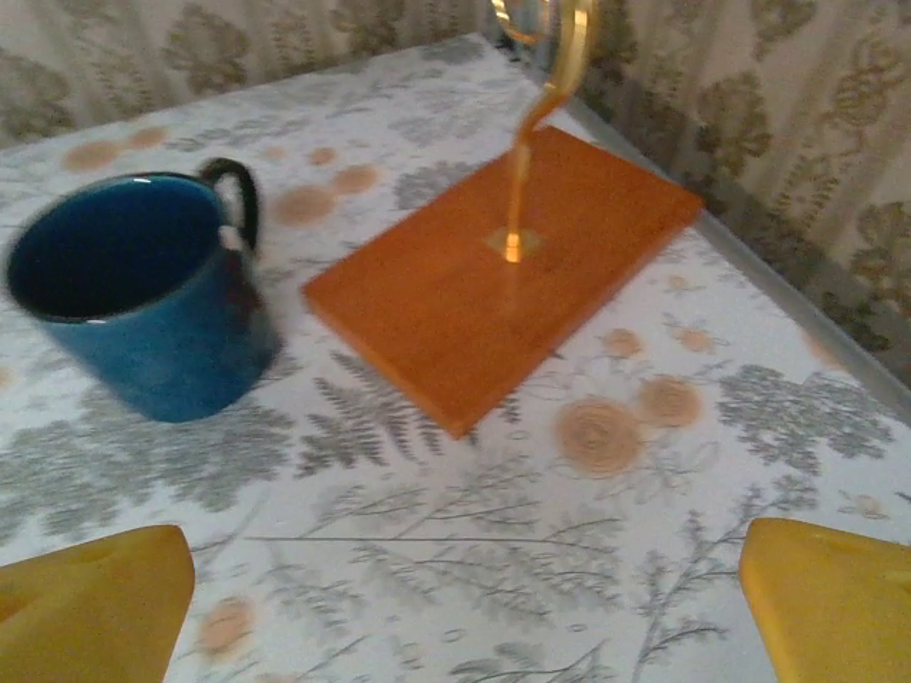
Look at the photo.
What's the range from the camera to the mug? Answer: 26.7 cm.
